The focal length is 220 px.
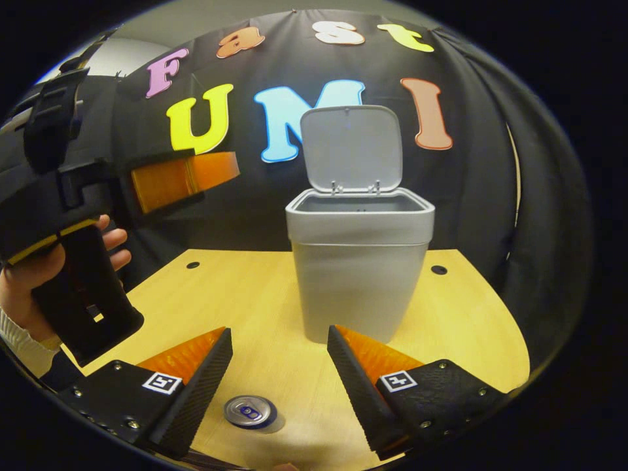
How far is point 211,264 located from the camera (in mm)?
648

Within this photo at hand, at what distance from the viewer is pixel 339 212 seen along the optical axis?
0.816 ft

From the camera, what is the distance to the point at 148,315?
0.364 metres

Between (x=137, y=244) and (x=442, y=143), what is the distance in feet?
4.208

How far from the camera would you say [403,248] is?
0.829 ft

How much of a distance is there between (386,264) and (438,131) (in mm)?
567

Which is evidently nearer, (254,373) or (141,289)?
(254,373)

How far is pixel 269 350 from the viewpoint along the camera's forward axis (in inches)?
12.90

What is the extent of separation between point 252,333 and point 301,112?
2.154ft

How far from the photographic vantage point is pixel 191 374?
0.224 feet

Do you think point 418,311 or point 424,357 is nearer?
point 424,357

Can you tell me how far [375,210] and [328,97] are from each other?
1.337 ft

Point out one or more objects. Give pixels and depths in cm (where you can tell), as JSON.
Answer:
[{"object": "upright pop can", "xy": [248, 411]}, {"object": "black cloth wall", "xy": [251, 209], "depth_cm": 66.9}, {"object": "pale wooden tabletop", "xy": [244, 301], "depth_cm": 46.7}]

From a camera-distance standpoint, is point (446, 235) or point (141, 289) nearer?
point (141, 289)

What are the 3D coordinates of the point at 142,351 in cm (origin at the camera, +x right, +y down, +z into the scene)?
(-34.0, 27.7, 25.5)

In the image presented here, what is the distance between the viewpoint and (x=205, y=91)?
0.507 m

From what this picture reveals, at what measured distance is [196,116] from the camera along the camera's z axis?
1.777 feet

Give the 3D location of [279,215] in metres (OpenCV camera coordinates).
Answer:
(-0.110, -0.074, 0.667)
